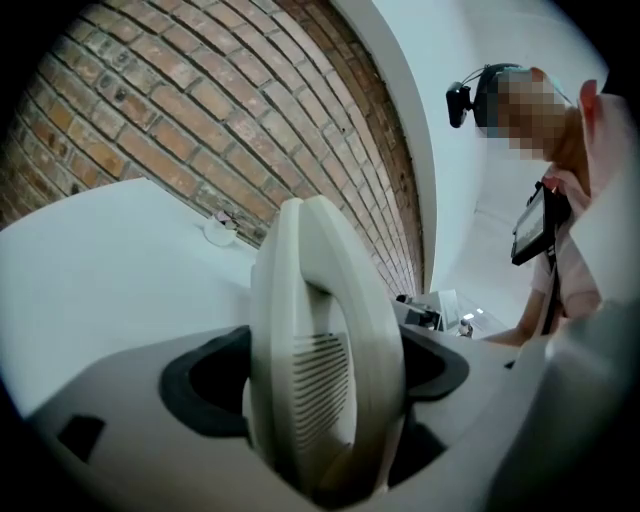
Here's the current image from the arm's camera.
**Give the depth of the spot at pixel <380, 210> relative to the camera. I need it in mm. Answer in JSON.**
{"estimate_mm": 622}

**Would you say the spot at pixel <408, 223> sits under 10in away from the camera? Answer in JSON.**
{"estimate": false}

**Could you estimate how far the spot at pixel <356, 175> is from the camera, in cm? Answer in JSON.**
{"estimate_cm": 47.0}

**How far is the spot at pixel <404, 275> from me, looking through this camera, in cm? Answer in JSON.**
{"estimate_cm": 119.7}

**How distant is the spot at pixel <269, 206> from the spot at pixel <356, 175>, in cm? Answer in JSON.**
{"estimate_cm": 30.8}

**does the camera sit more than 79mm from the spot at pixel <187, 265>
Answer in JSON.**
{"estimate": true}

